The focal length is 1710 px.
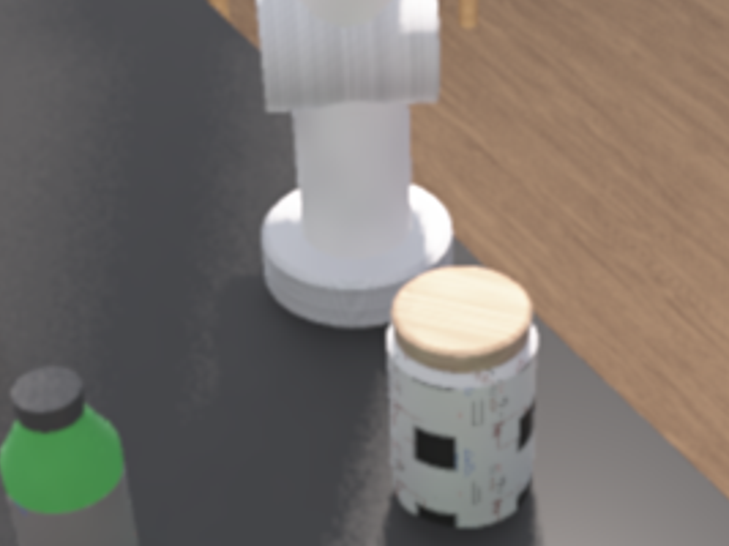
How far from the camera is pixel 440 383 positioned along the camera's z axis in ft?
2.662

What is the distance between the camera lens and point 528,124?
2473mm

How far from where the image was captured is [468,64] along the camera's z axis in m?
2.608

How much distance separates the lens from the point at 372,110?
940mm

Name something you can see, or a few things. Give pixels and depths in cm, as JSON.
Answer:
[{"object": "bottle", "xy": [69, 500], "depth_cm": 79.0}, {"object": "jar", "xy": [462, 397], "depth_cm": 81.3}]
